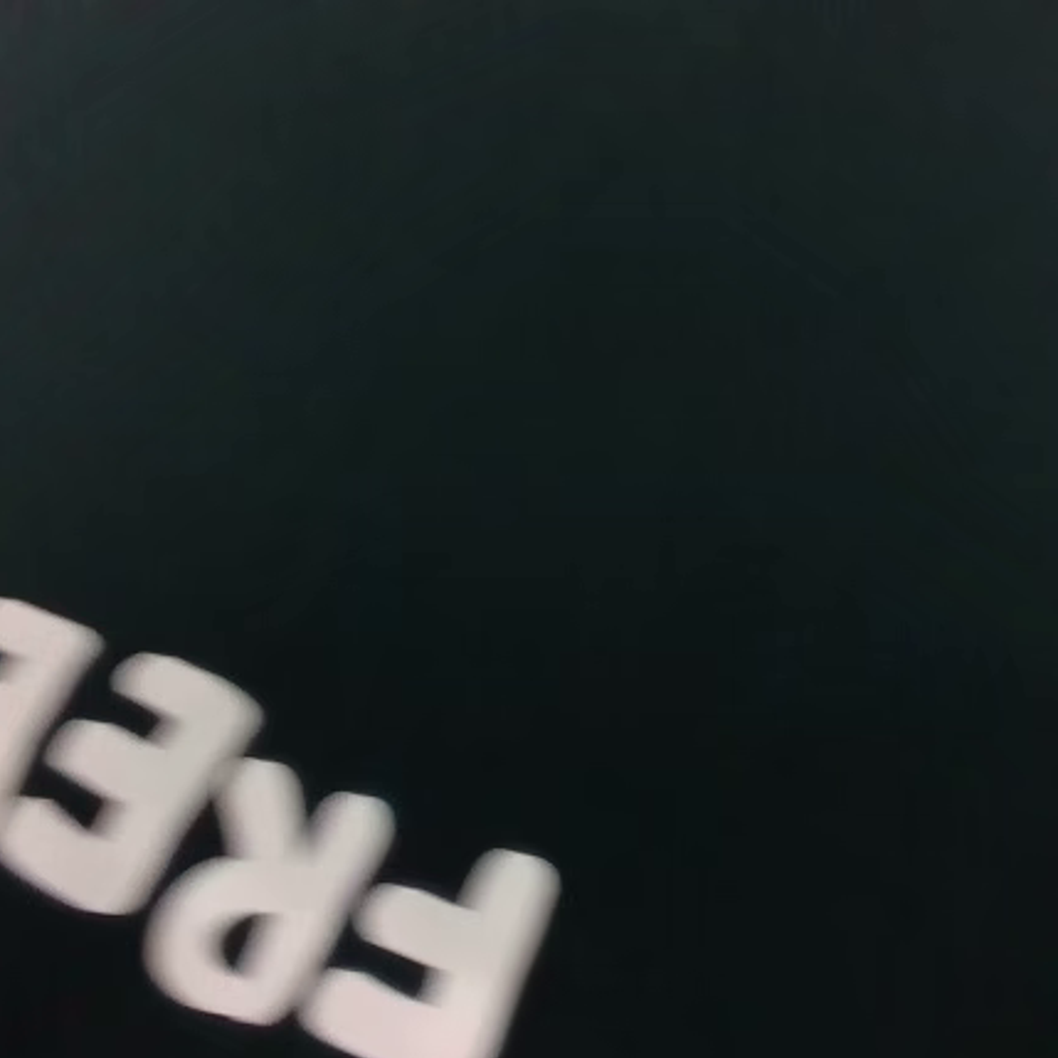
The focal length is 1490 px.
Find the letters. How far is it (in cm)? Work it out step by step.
Position in the image: (168, 817)
Endpoints: (114, 914), (241, 691)
Apparent size = √((241 − 114)² + (914 − 691)²) = 257 px
Real size ≈ 5.1 cm
Depth = focal length × real size ÷ apparent size = 1490 × 5.1 ÷ 257 = 29.6 cm
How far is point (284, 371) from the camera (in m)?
0.36
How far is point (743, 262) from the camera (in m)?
0.36
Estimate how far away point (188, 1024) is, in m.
0.28
